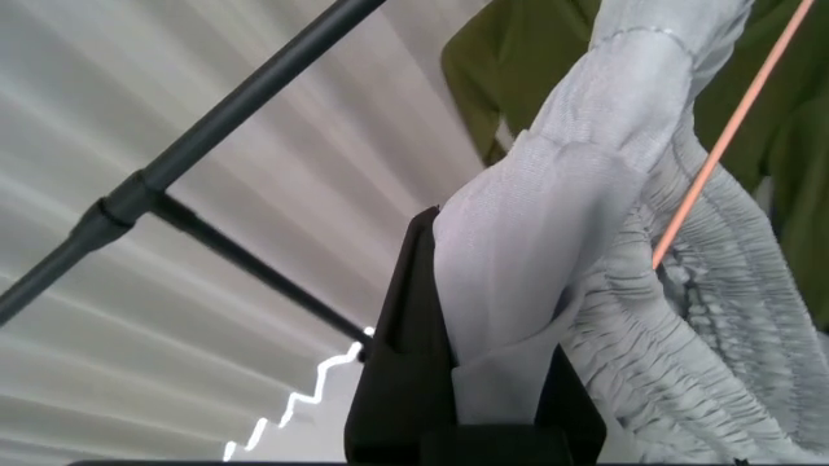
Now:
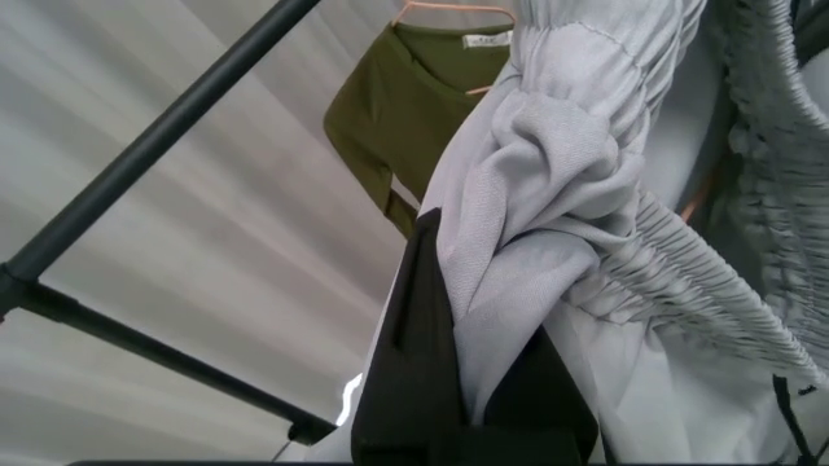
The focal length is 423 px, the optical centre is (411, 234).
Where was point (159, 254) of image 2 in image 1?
[248, 153]
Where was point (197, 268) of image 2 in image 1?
[280, 172]
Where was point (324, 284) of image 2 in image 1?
[395, 206]
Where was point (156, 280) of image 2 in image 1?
[242, 176]
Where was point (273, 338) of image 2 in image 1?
[339, 248]
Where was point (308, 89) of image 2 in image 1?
[417, 1]
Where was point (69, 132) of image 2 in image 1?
[178, 19]
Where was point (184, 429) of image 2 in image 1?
[251, 312]
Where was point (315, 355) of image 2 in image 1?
[374, 271]
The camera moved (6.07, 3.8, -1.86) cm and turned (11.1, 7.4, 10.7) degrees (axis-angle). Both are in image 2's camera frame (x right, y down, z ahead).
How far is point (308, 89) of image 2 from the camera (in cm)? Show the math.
In image 1: (417, 1)
Lens distortion: small
Without the rotation = (417, 1) rotated by (-11.1, -7.4, -10.7) degrees = (331, 104)
Shift in x = 331 - 308 = 23 px
Pixels from centre = 331 - 411 = -80 px
Depth = (focal length · move right - pixels from centre · move ahead) / shift = (423 · 6.07 - (-80) · (-1.86)) / 23 = (2567.61 - 148.8) / 23 = 2418.81 / 23 = 105.2 cm
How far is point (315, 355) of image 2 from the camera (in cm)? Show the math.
In image 1: (374, 271)
Lens distortion: small
Without the rotation = (374, 271) rotated by (-11.1, -7.4, -10.7) degrees = (332, 369)
Shift in x = 332 - 315 = 17 px
Pixels from centre = 332 - 411 = -79 px
Depth = (focal length · move right - pixels from centre · move ahead) / shift = (423 · 6.07 - (-79) · (-1.86)) / 17 = (2567.61 - 146.94) / 17 = 2420.67 / 17 = 142.4 cm
